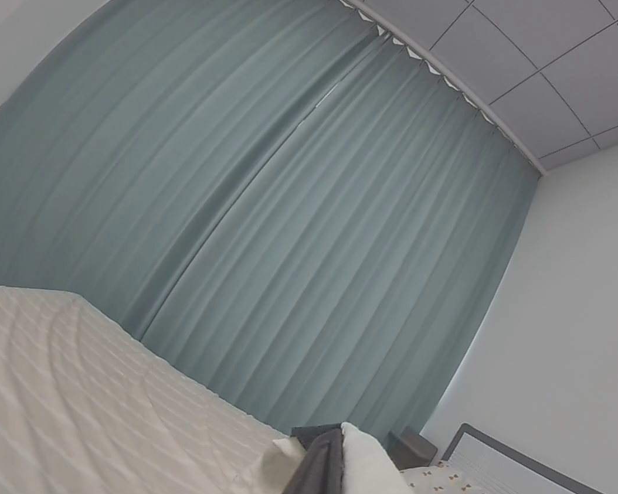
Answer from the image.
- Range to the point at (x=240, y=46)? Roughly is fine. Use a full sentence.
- The z-distance from the camera to the point at (x=240, y=46) is 1.7 m.
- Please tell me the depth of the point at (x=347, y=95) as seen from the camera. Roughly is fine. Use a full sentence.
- From where the picture was taken, the point at (x=347, y=95) is about 1.8 m away.
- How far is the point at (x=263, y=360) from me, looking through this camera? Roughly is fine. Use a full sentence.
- The point at (x=263, y=360) lies at roughly 1.5 m from the camera.
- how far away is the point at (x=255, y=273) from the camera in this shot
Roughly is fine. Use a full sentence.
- The z-distance from the camera to the point at (x=255, y=273) is 1.5 m.
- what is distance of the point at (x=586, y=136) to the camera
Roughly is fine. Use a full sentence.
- The picture puts the point at (x=586, y=136) at a depth of 1.6 m.
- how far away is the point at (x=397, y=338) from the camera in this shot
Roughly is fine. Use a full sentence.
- The distance between the camera and the point at (x=397, y=338) comes out to 1.7 m.
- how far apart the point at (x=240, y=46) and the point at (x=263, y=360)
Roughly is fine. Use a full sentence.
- The distance from the point at (x=240, y=46) to the point at (x=263, y=360) is 1.9 m.
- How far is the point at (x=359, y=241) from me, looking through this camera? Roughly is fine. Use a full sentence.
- From the viewpoint of this photo, the point at (x=359, y=241) is 1.7 m away.
